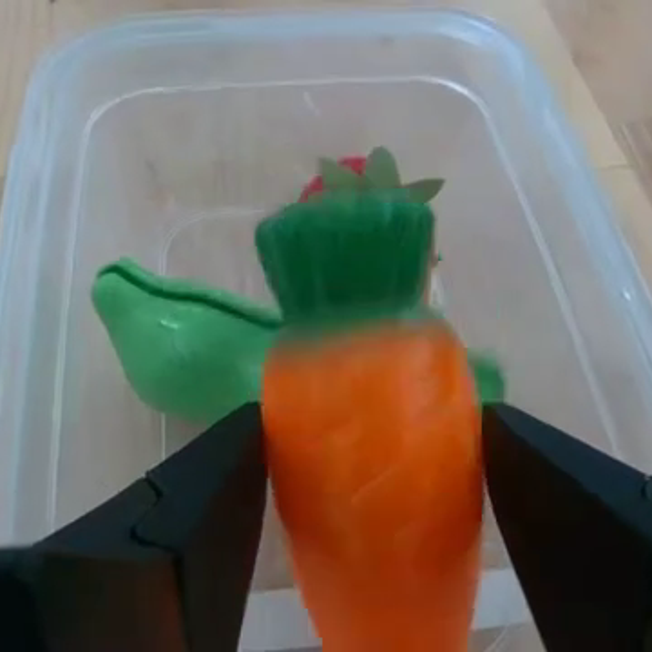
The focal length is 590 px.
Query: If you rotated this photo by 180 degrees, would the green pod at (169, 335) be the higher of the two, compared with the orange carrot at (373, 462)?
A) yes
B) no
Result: B
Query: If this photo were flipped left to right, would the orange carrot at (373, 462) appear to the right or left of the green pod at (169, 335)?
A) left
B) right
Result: A
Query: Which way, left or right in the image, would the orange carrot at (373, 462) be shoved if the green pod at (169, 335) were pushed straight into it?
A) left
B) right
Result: B
